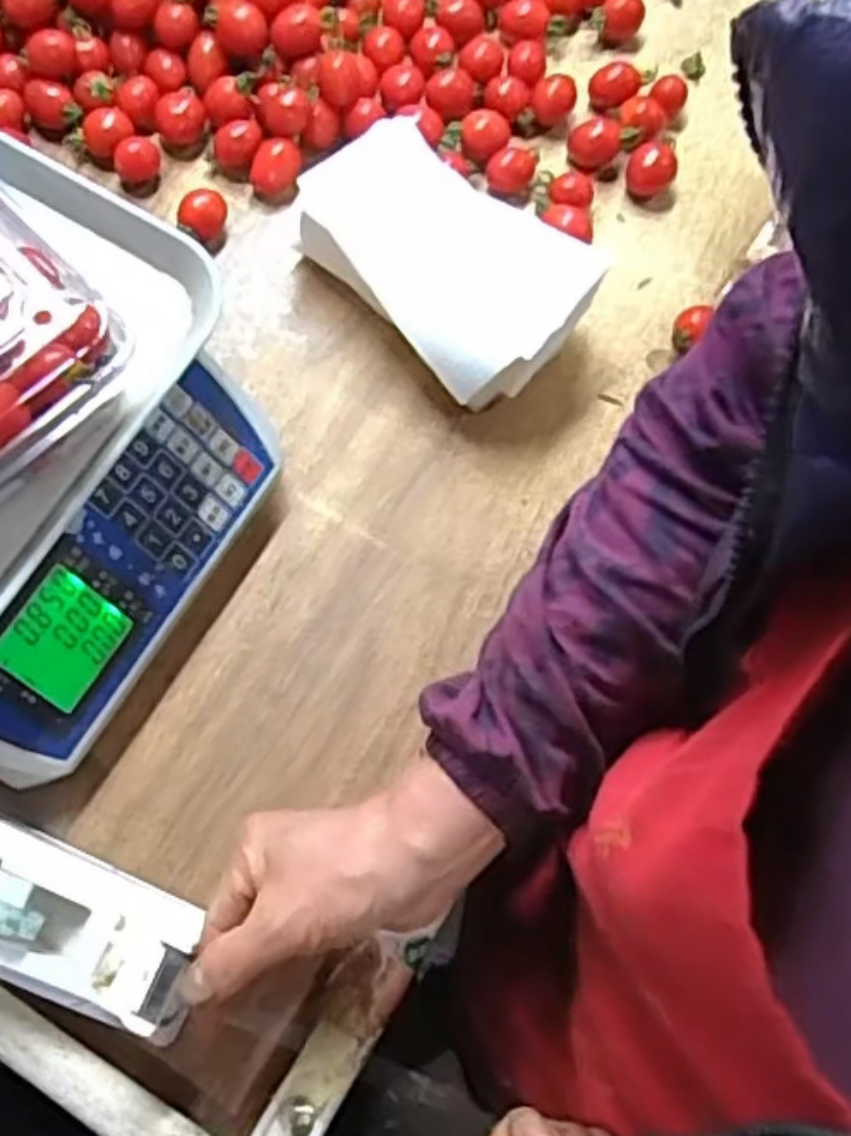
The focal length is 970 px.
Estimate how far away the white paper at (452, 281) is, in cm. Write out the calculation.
Edges: (342, 147), (554, 356)
Physical size ≈ 17.3 cm
Size in pixels = √((554 - 342)² + (356 - 147)²) = 298 px
Distance from the camera = focal length · physical size / size in pixels = 970 · 17.3 / 298 = 56.3 cm
